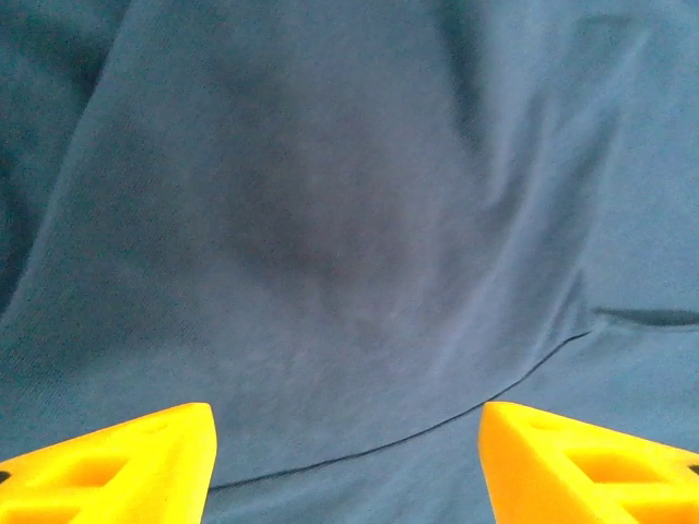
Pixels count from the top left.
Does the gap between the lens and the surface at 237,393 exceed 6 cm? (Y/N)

Y

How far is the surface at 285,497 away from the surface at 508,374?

roughly 9.9 cm

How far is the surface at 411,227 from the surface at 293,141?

roughly 4.8 cm

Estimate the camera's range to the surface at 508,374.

roughly 17.6 cm

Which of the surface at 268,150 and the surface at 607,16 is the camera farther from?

the surface at 607,16

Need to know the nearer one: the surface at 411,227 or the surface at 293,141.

the surface at 293,141

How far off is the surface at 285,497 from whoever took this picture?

roughly 14.4 cm

